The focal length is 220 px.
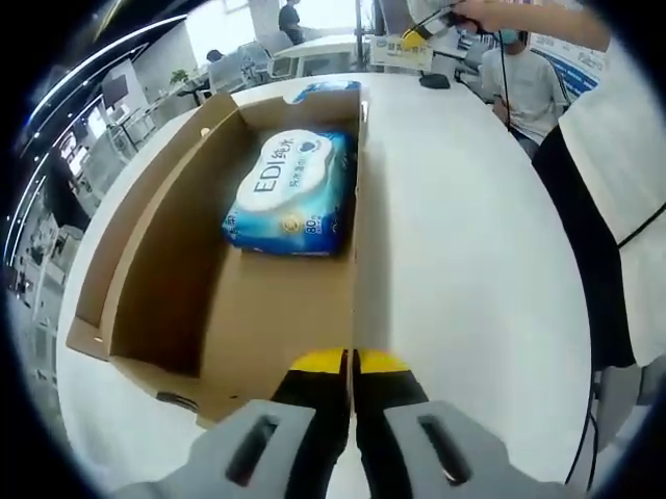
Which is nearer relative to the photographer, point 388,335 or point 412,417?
point 412,417

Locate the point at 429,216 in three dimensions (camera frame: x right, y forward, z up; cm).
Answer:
(8.5, 21.0, 3.7)

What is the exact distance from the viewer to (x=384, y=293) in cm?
17.5

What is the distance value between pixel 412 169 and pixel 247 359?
0.872 ft

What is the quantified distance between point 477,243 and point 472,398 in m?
0.144

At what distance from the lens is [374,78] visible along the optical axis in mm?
463

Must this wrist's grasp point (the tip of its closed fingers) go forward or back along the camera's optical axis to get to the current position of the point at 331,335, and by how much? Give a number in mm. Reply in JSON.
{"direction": "forward", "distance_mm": 33}

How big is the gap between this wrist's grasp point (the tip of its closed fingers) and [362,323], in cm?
4.2

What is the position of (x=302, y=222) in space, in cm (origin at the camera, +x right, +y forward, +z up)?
(-3.1, 15.6, 2.2)

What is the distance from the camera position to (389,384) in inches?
2.80

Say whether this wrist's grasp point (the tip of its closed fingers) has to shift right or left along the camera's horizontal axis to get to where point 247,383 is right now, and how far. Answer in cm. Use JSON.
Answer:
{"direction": "left", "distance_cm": 7.6}

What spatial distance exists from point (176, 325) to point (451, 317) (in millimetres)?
230

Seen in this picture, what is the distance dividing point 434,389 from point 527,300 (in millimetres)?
124

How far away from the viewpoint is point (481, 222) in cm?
20.2

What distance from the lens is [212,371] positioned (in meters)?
0.144

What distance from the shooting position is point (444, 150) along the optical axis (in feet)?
0.877

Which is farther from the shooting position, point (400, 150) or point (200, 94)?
point (200, 94)

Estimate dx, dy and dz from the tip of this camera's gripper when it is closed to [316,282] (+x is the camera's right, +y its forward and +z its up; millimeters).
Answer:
(-21, 55, 26)

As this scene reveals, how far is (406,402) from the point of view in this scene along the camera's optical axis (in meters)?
0.060

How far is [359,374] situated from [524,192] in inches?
12.30

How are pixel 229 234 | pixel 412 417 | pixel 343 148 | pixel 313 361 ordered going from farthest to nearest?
pixel 343 148
pixel 229 234
pixel 313 361
pixel 412 417

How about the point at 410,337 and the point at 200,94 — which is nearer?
the point at 410,337

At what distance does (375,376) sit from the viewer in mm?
76

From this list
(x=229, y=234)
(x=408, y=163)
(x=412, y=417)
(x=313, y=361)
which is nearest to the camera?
(x=412, y=417)

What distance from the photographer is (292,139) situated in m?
0.189

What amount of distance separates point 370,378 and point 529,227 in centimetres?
25.5

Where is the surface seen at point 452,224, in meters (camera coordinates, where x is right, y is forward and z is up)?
(0.108, 0.204, 0.029)
